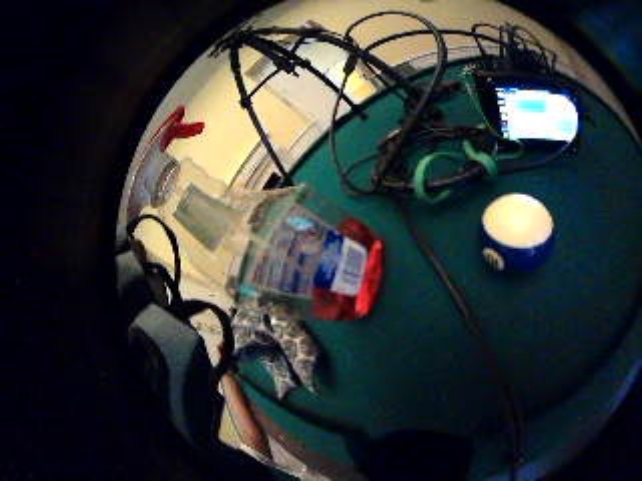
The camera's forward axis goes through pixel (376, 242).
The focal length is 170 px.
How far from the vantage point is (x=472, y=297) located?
0.112 metres

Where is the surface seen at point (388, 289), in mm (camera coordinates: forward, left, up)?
(165, -12, -48)

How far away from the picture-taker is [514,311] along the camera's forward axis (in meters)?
0.086

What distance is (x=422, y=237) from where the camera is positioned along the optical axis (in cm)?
15.5

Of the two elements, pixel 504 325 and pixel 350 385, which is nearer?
pixel 504 325

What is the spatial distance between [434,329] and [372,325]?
67 millimetres

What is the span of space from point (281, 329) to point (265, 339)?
0.064 metres

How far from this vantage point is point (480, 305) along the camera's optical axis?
105 mm

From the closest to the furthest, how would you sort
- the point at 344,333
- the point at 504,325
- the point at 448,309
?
the point at 504,325 → the point at 448,309 → the point at 344,333

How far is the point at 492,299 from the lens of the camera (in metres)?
0.101

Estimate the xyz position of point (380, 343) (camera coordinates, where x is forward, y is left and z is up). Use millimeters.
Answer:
(146, -3, -102)

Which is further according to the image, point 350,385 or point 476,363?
point 350,385

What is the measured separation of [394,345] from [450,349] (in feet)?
0.178

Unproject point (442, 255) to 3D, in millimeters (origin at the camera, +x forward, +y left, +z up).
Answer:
(141, -59, -12)

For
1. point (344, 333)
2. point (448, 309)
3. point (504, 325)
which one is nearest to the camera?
point (504, 325)

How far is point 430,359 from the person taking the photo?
112 millimetres

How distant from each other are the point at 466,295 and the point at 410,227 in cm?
8.7

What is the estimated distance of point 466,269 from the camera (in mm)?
123

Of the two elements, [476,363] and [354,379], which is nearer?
[476,363]

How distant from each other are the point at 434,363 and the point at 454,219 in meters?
0.133

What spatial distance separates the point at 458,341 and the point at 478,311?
2.9 cm

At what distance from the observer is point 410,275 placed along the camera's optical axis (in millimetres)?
156

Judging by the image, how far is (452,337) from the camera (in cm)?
10.9
